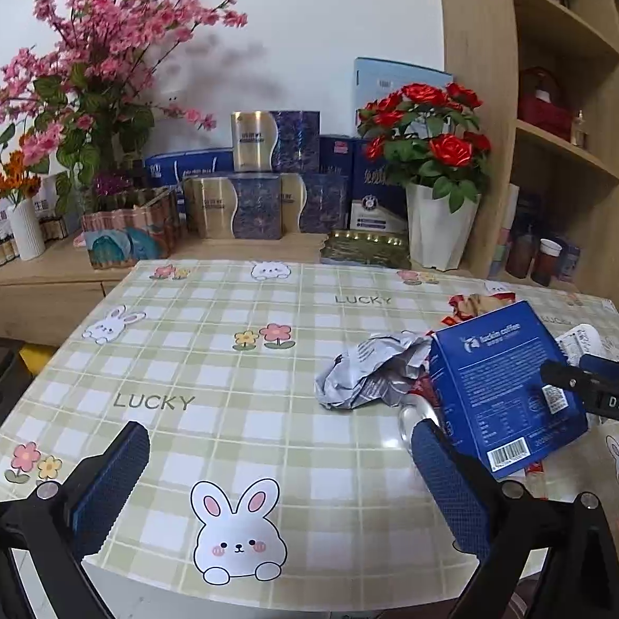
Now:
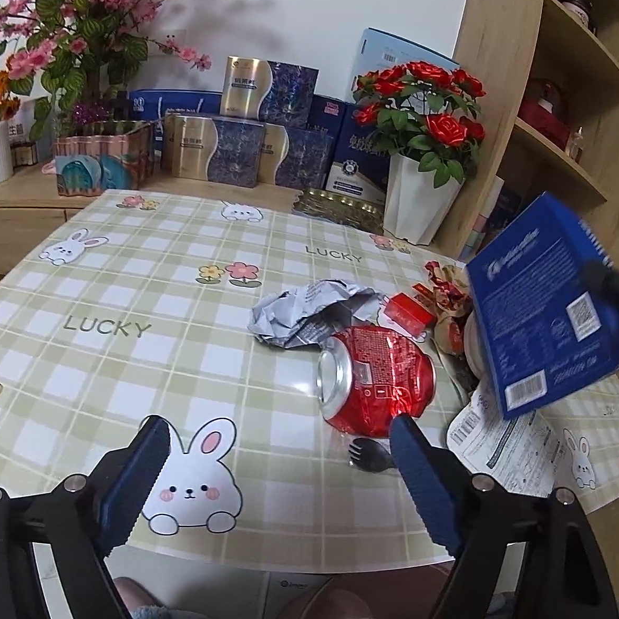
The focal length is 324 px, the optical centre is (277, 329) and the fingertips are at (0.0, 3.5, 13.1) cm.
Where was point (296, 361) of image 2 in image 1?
[332, 417]
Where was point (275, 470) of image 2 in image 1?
[316, 521]
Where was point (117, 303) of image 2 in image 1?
[161, 378]
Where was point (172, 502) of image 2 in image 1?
[223, 556]
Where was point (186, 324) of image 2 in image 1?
[227, 393]
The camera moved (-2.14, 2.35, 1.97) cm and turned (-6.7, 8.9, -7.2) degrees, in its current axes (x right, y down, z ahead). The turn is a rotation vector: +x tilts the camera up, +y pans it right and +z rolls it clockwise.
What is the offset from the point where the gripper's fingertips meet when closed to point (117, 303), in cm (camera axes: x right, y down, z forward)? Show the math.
Same point in image 1: (161, 378)
Lens distortion: too large to triangulate
Depth by eye ≈ 31.4 cm
Right of the camera ≈ -17.0 cm
Down from the camera ≈ -2.8 cm
From the fingertips = (right, down, depth) − fingertips = (-17.0, -2.8, 31.4) − (0.0, 3.5, 13.1) = (-17.0, -6.3, 18.3) cm
Between the fingers? no
